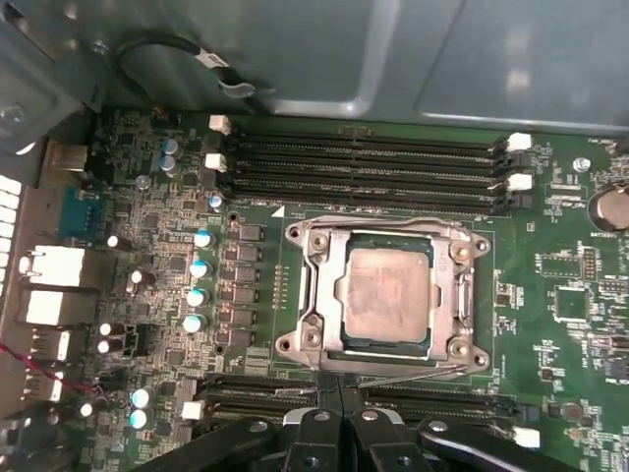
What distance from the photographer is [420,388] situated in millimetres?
184

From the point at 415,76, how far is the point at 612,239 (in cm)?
13.1

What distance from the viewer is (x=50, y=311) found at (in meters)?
0.167

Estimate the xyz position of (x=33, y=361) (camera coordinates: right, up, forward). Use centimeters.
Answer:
(-12.7, -5.5, 17.5)

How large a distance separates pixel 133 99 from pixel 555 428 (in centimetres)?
26.3

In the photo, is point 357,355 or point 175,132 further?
point 175,132

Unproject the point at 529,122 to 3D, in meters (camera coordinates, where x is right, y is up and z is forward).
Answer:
(0.111, 0.061, 0.199)

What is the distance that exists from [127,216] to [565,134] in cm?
23.4

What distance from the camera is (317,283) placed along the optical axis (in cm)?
18.9

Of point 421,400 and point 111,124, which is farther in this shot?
point 111,124

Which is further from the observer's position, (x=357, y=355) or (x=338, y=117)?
(x=338, y=117)

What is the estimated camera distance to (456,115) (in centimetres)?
19.9

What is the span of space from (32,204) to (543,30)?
21.7 cm

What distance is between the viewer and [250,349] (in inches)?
7.47

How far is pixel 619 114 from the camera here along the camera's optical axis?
0.186 metres

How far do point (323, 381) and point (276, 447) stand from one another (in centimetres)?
7.6

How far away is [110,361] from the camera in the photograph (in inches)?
7.47

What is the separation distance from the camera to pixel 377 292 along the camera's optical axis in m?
0.185

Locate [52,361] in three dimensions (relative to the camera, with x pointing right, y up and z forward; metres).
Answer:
(-0.119, -0.055, 0.176)

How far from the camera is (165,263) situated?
197 millimetres

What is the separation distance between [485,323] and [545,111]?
108mm
